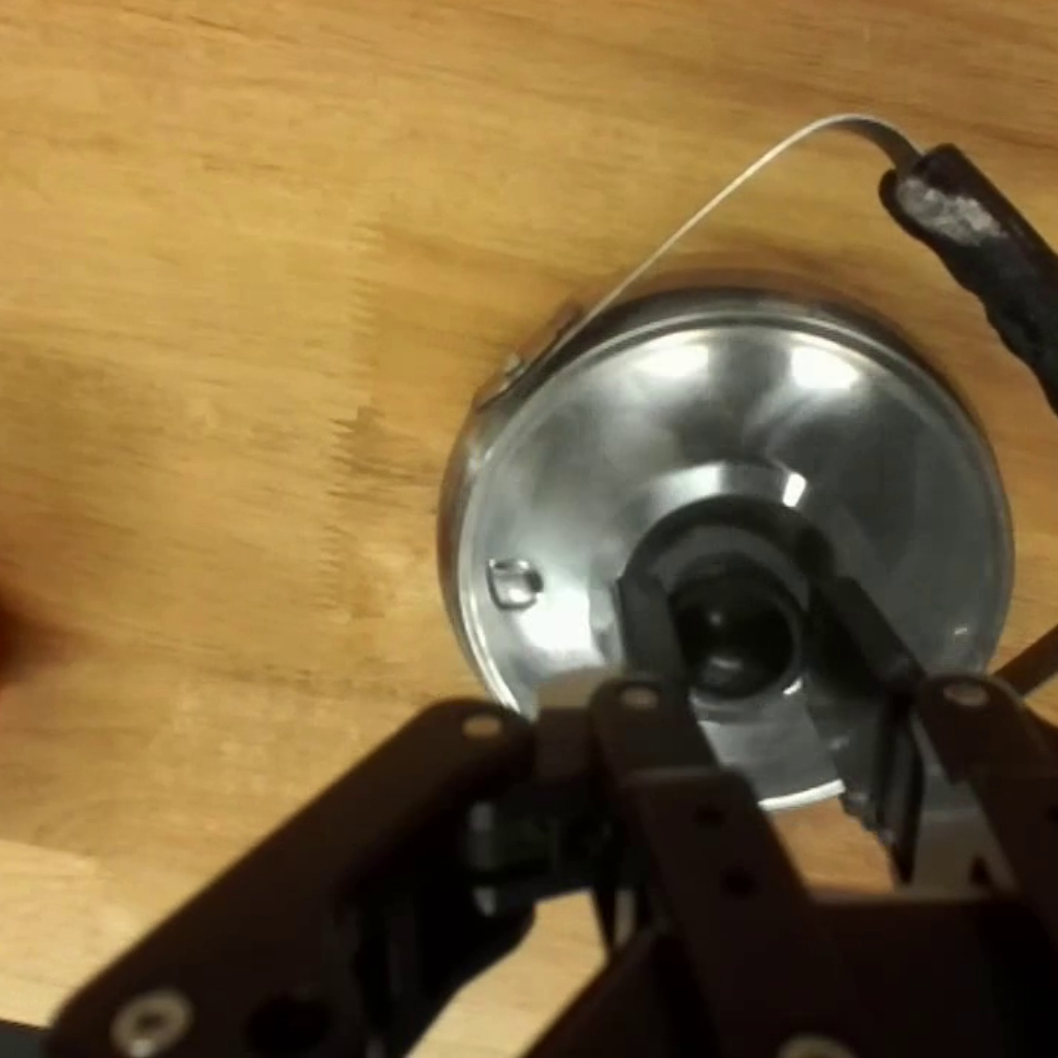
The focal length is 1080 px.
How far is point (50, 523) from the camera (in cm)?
28.8
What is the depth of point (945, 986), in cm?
8.6
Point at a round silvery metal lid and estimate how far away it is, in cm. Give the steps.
Pixel: (754, 394)
Edges: (449, 517), (994, 463)
Size in the image = √((994 - 449)² + (517 - 463)²) = 548 px
Real size ≈ 9.7 cm
Depth = focal length · real size / size in the image = 1080 · 9.7 / 548 = 19.1 cm
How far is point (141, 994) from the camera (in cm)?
8.1
